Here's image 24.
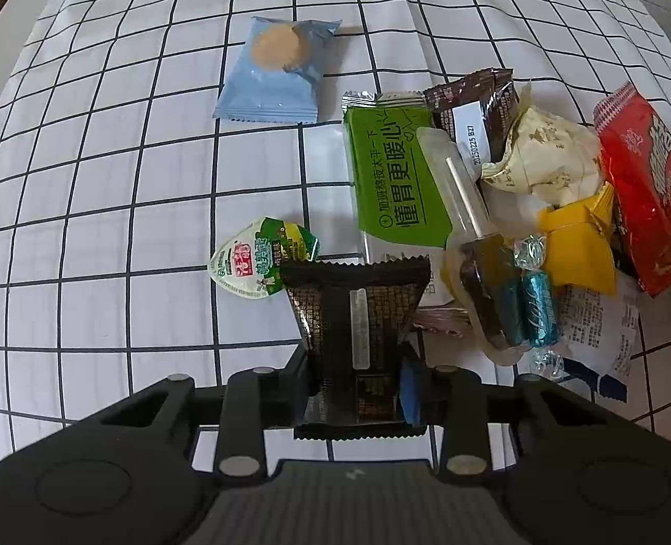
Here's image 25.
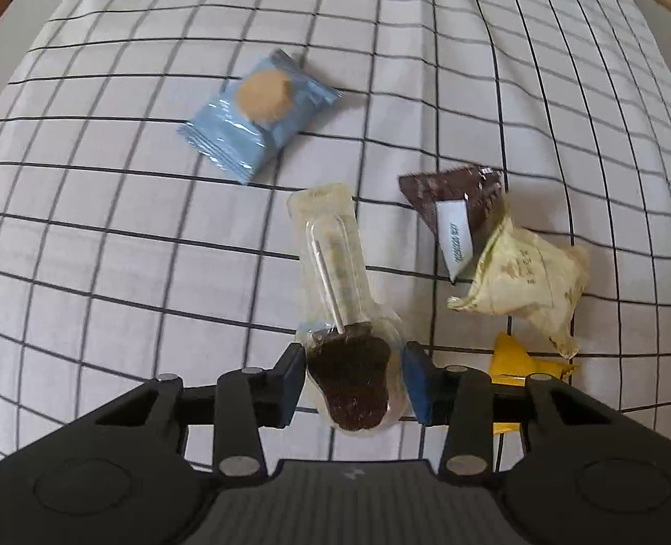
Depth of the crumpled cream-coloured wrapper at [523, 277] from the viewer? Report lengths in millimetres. The crumpled cream-coloured wrapper at [523, 277] has a depth from the camera of 168 mm.
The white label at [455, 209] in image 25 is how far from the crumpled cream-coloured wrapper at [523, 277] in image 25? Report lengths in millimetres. In the real scene, the crumpled cream-coloured wrapper at [523, 277] in image 25 and the white label at [455, 209] in image 25 are separated by 47 mm, point to point.
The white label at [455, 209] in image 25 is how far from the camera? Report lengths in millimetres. Looking through the camera, the white label at [455, 209] in image 25 is about 181 mm away.
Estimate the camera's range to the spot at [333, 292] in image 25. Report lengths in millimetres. As far as I can tell, the spot at [333, 292] in image 25 is 144 mm from the camera.
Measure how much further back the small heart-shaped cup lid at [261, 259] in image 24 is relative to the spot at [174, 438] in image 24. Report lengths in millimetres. From the camera, the small heart-shaped cup lid at [261, 259] in image 24 is more distant than the spot at [174, 438] in image 24 by 97 mm.
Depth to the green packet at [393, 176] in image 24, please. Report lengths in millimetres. Looking through the camera, the green packet at [393, 176] in image 24 is about 174 mm away.
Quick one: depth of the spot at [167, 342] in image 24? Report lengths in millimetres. The depth of the spot at [167, 342] in image 24 is 172 mm.
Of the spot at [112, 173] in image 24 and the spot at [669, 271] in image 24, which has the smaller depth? Of the spot at [112, 173] in image 24 and the spot at [669, 271] in image 24, the shallower in depth is the spot at [669, 271] in image 24.
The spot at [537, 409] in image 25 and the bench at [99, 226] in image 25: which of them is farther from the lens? Between the spot at [537, 409] in image 25 and the bench at [99, 226] in image 25, the greater distance from the camera belongs to the bench at [99, 226] in image 25.
